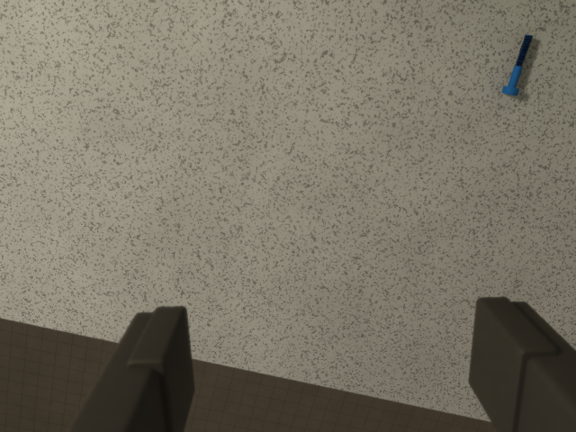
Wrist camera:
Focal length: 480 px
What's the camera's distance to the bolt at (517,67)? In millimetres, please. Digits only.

235

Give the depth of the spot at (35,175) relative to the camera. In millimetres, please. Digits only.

260

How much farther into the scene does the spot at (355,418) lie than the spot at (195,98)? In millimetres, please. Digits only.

1215

